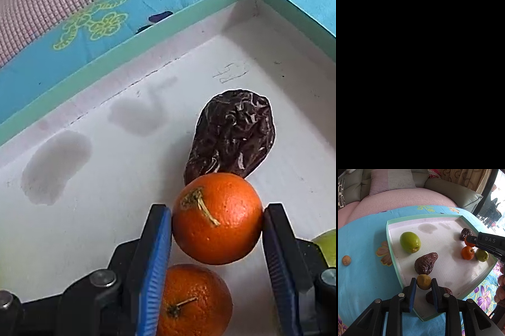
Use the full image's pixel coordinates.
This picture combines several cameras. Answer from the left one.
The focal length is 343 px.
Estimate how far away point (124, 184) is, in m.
0.184
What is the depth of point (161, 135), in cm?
19.6
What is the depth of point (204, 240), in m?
0.111
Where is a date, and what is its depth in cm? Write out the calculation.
Location: (232, 134)
Endpoints: (194, 131), (269, 150)
Apparent size = √((269 - 194)² + (150 - 131)²) = 77 px
Physical size ≈ 3.6 cm
Distance from the camera = focal length · physical size / apparent size = 343 · 3.6 / 77 = 16.0 cm
